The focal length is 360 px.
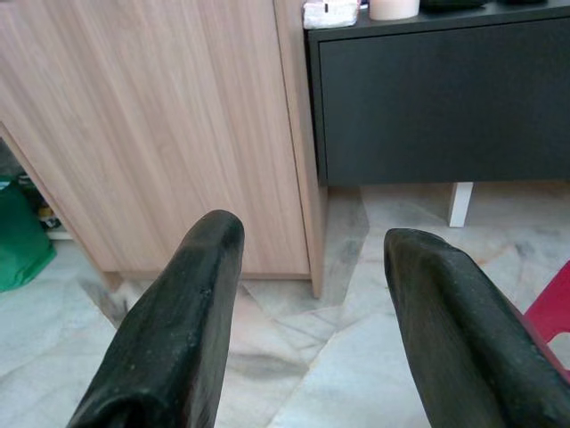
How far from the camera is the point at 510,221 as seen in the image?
1002 millimetres

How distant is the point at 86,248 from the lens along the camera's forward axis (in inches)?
34.48

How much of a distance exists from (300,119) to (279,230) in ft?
0.802

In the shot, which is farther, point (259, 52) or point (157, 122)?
point (157, 122)

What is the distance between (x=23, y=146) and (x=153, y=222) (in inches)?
11.15

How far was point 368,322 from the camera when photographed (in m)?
0.814

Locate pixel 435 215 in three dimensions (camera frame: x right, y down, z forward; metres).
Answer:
(0.439, 0.010, 1.066)

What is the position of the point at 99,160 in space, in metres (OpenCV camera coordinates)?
(-0.368, -0.099, 0.704)

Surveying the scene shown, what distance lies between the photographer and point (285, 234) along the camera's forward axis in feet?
2.505

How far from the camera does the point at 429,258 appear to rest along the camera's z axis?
0.078 meters

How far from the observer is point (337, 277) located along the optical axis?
928 millimetres

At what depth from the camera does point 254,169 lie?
2.199 feet

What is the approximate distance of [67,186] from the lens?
2.486 feet

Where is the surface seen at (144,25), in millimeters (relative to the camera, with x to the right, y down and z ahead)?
(-210, -274, 529)

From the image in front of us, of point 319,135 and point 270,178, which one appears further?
point 319,135

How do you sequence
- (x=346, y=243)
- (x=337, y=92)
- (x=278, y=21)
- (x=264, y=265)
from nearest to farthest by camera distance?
(x=278, y=21) → (x=337, y=92) → (x=264, y=265) → (x=346, y=243)

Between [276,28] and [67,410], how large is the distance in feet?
2.734

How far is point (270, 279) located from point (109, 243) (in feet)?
1.322

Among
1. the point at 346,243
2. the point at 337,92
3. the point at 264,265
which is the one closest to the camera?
the point at 337,92

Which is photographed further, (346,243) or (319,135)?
(346,243)

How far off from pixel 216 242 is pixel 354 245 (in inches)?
37.74

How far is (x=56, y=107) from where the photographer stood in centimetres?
63.9

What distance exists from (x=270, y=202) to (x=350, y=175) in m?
0.232
